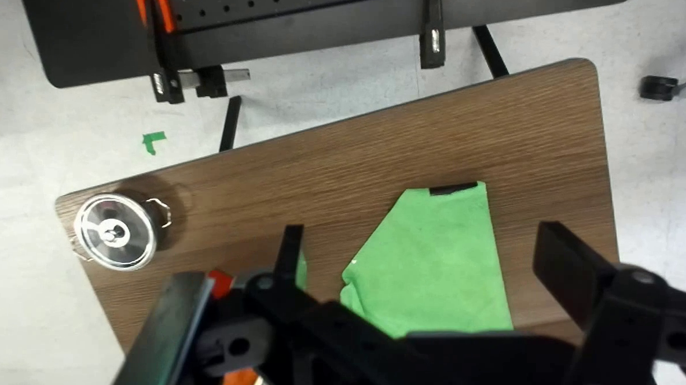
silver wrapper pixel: silver wrapper not visible
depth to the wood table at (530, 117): 41.5 cm
